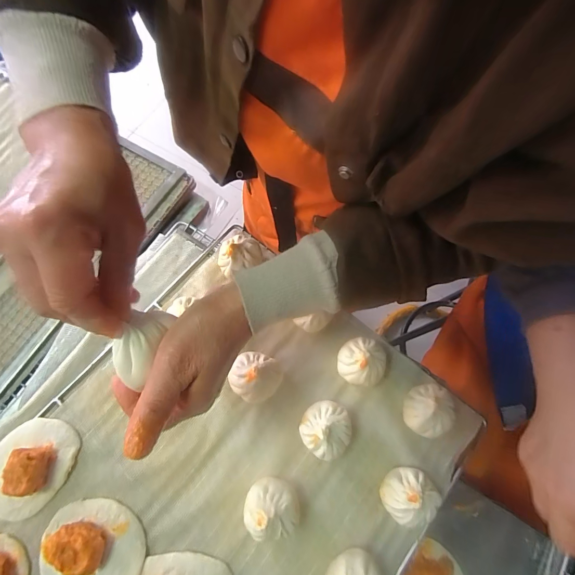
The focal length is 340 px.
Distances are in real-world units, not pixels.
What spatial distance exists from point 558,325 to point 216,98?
332 mm

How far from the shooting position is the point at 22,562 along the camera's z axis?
1.051ft

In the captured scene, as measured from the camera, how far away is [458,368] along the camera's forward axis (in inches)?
19.39

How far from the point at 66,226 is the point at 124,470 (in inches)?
11.32

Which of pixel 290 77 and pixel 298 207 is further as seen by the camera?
pixel 298 207

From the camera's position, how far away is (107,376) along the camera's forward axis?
0.382 meters

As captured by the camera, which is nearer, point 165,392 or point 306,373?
point 165,392

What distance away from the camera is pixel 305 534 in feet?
1.116

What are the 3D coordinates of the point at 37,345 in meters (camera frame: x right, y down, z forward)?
(-0.311, 0.072, 0.420)

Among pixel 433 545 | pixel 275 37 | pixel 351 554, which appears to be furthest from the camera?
pixel 433 545

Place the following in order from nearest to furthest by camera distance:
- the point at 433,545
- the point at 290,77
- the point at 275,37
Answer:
the point at 275,37 < the point at 290,77 < the point at 433,545

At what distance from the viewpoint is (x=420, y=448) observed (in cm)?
36.6

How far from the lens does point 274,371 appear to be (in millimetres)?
366

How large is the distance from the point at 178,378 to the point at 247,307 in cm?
6.1

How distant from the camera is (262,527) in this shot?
30.5cm

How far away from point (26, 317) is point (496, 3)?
1.729 feet

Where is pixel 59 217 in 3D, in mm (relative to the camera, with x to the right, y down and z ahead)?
(-112, -35, 166)

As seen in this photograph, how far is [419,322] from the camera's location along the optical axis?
1.025 metres

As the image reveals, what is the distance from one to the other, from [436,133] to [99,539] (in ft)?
1.397

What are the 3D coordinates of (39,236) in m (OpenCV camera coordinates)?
(-0.120, -0.025, 0.164)

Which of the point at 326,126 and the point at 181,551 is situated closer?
the point at 326,126

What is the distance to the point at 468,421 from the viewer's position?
383mm

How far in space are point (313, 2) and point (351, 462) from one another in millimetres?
383
